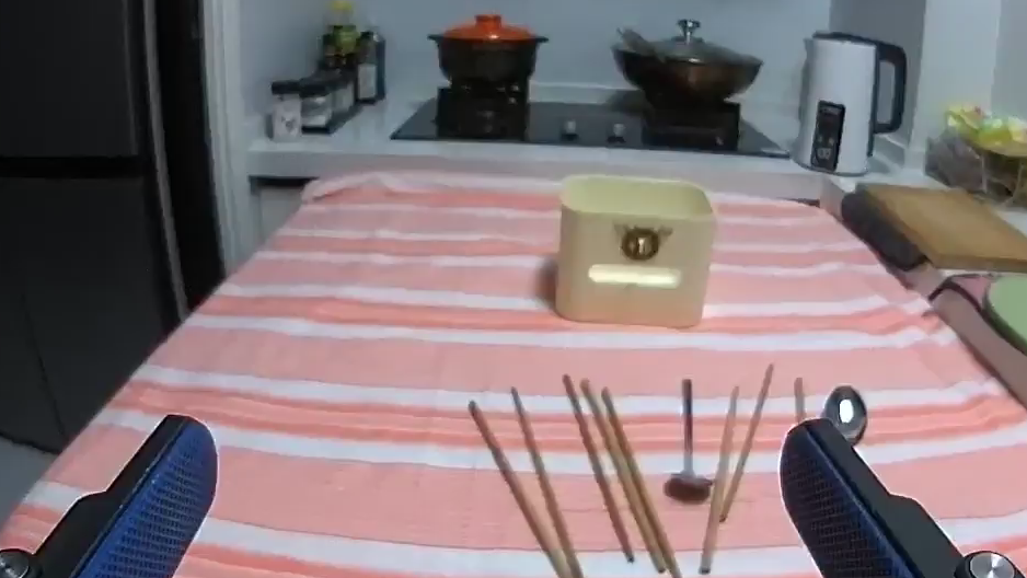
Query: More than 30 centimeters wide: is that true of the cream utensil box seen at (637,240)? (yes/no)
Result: no
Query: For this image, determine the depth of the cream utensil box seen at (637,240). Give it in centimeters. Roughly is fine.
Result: 68
